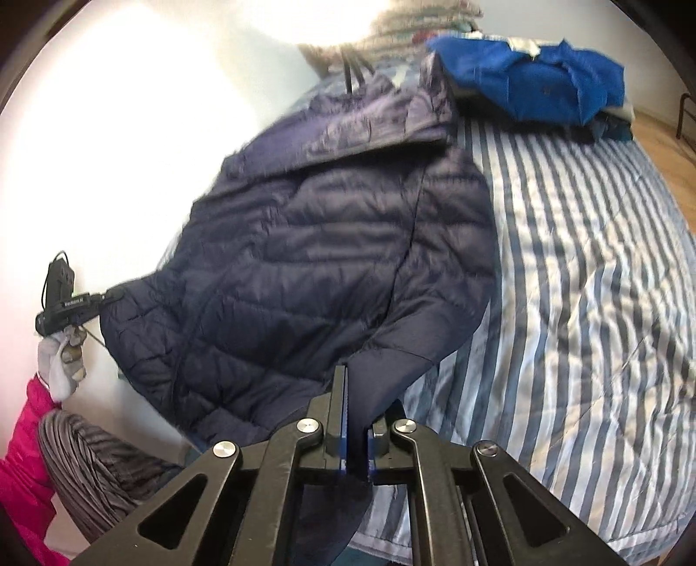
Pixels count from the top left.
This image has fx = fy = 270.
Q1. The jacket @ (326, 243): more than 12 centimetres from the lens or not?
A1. yep

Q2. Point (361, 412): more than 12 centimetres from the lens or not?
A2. nope

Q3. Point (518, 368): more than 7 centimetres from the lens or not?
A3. yep

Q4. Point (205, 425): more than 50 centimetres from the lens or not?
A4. nope

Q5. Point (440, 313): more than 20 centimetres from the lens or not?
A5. nope

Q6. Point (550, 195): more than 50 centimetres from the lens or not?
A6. nope

